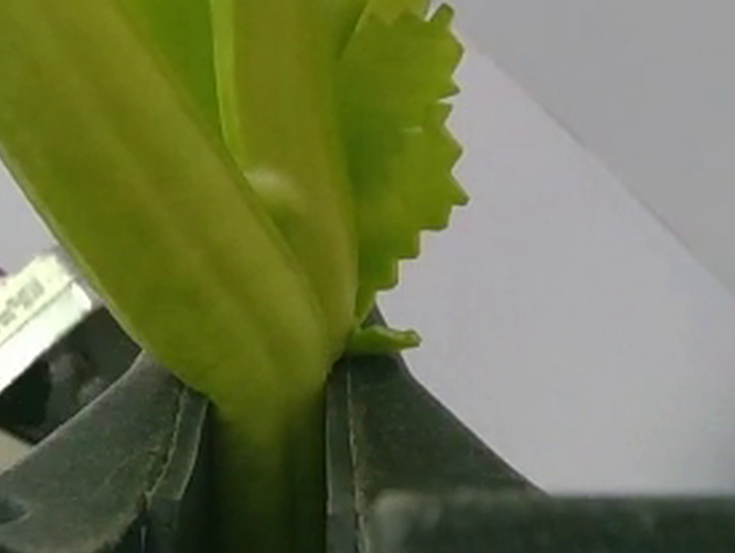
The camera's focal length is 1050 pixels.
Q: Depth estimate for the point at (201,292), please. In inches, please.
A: 3.7 in
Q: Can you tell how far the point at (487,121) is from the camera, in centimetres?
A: 82.5 cm
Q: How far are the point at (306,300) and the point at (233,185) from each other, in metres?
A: 0.013 m
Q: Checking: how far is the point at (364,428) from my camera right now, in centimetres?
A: 9.5 cm
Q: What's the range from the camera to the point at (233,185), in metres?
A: 0.096 m
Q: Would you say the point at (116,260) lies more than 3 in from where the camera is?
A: yes
